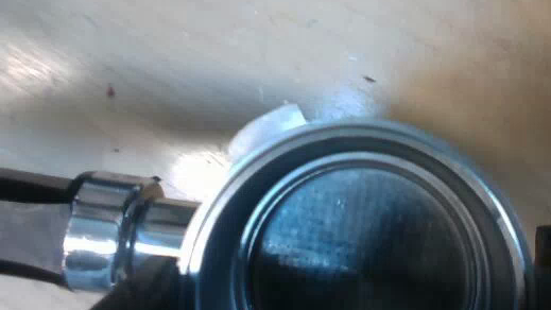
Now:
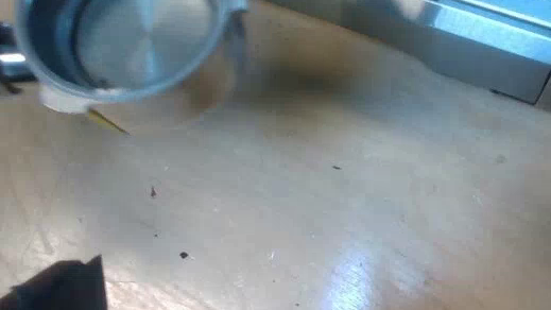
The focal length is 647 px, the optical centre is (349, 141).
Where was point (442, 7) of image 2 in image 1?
out of view
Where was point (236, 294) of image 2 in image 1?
hidden
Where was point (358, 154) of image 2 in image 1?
[406, 66]
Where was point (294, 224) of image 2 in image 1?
hidden
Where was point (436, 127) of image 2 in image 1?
[522, 37]
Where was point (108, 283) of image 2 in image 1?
hidden
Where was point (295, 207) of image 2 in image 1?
hidden
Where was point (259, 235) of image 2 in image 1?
hidden
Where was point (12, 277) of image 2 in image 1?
out of view
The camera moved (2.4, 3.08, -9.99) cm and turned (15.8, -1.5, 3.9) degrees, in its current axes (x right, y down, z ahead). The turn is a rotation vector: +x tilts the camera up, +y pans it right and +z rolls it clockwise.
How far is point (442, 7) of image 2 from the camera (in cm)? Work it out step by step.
In image 1: out of view, so can't triangulate
Depth by eye: about 29.4 cm
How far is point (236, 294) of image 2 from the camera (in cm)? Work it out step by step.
In image 1: hidden, so can't triangulate
Depth by eye: about 34.1 cm
